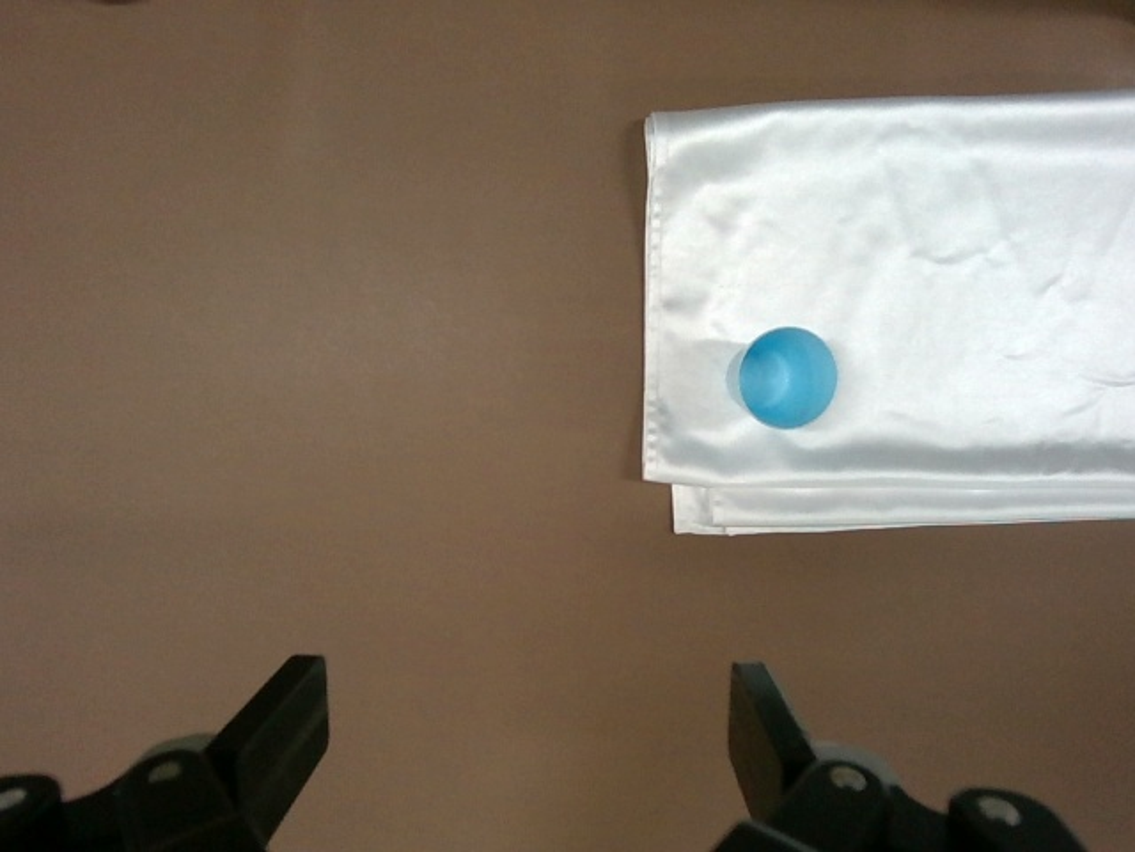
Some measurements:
Taking min over x of the image's centre point and the blue cup, which would be picked, the centre or the object?
[A] the centre
[B] the object
A
The blue cup would fall on which page of a book spread, left or right, if the image is printed mirrored?
[A] right
[B] left
B
